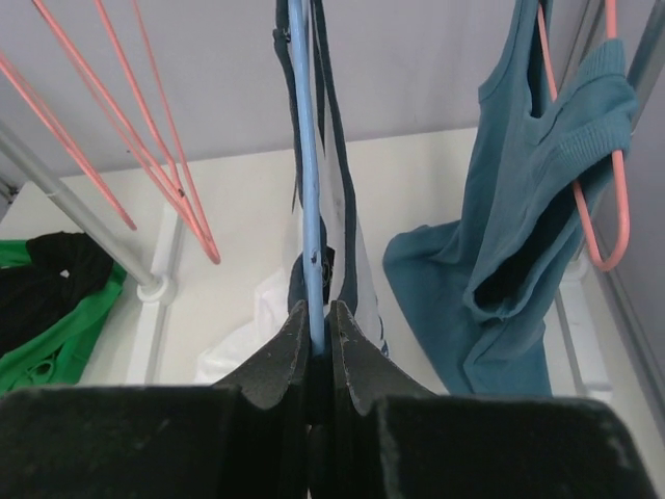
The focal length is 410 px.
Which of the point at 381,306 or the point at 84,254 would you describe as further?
the point at 84,254

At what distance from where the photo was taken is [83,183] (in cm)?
88.4

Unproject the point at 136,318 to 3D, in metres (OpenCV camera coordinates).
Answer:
(-0.318, 0.107, 0.658)

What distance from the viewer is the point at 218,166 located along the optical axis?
83.4cm

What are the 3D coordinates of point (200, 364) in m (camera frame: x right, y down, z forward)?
(-0.193, 0.162, 0.590)

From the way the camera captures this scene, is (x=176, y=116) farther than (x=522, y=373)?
Yes

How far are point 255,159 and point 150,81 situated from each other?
0.231 metres

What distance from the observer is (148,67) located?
0.700 metres

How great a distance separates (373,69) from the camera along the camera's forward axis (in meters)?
0.694

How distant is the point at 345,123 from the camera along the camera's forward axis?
0.787 metres

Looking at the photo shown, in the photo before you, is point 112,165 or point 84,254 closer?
point 84,254

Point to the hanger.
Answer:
(303, 156)

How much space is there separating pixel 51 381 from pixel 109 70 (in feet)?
1.704

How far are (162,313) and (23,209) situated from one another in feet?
1.623

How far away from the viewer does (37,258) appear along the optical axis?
0.703 meters

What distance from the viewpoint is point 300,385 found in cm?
7.7

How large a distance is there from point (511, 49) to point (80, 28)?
65.1 cm

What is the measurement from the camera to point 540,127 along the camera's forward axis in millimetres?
280
